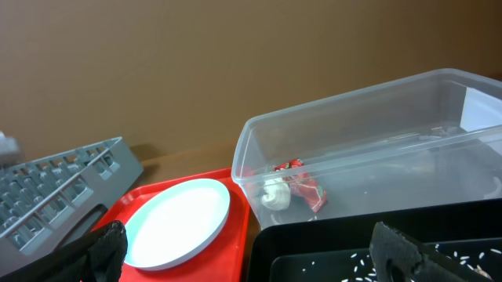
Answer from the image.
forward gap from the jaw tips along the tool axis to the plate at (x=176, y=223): 0.25 metres
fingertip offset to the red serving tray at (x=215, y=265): left: 0.04 metres, down: 0.20 metres, forward: 0.15 metres
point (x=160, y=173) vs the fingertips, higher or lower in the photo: higher
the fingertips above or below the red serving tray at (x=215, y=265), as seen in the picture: above
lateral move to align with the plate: left: 0.12 metres
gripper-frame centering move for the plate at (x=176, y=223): left: 0.12 metres, down: 0.22 metres
